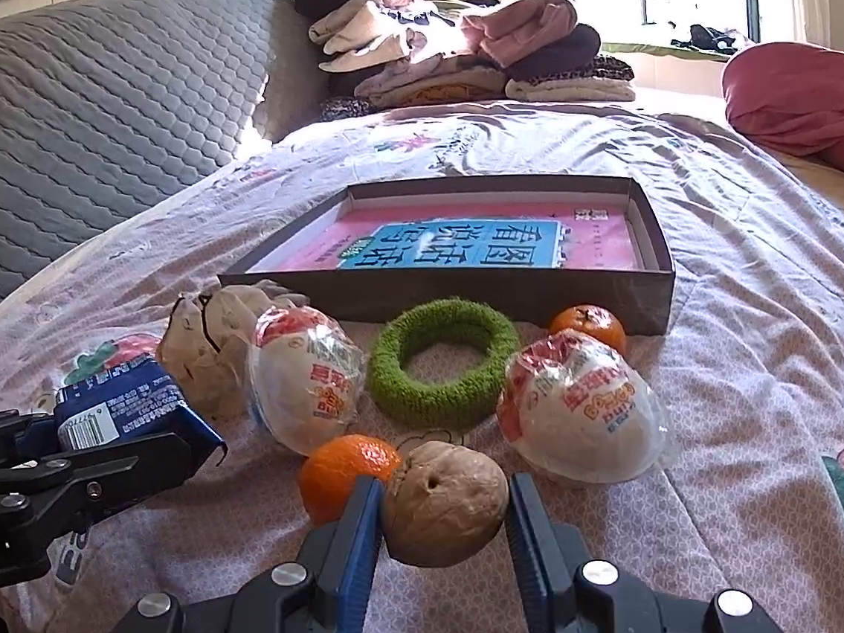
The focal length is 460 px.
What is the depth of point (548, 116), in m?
0.783
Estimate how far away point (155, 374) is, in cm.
14.6
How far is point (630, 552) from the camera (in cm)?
14.2
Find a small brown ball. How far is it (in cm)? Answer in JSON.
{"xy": [444, 505], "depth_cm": 10.3}
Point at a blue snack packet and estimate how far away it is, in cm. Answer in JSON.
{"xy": [130, 401], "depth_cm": 13.4}
